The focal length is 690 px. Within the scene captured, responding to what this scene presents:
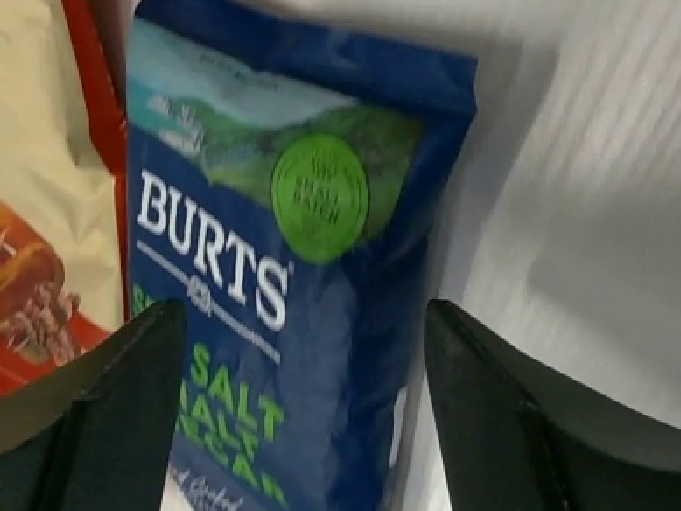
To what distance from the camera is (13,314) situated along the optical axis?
1.046 feet

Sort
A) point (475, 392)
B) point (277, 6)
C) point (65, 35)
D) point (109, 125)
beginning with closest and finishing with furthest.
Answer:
point (475, 392)
point (277, 6)
point (65, 35)
point (109, 125)

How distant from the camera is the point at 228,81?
181 mm

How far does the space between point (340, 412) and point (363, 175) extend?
0.207ft

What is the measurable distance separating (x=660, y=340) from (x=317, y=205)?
78 mm

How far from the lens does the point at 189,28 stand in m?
0.198

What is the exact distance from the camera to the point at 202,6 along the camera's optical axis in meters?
0.199

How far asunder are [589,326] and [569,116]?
0.045 m

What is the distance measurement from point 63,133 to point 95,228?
41mm

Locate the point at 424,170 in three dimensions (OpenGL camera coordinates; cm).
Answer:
(1.8, 1.8, -14.6)

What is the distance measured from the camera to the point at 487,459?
100 millimetres

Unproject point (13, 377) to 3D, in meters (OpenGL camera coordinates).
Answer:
(-0.156, -0.058, -0.320)

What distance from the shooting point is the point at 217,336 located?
202mm

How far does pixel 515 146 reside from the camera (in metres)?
0.152

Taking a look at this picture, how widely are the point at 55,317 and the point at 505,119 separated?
0.224 meters

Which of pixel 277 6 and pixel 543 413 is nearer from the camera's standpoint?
pixel 543 413

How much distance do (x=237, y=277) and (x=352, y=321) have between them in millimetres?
41

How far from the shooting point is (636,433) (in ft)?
0.259

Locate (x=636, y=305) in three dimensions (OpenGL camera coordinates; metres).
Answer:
(0.060, -0.010, -0.142)

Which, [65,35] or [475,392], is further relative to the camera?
[65,35]

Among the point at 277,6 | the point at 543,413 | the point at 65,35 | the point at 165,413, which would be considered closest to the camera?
the point at 543,413

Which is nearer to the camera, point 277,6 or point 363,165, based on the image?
point 363,165

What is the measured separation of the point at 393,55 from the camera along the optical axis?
5.88 inches
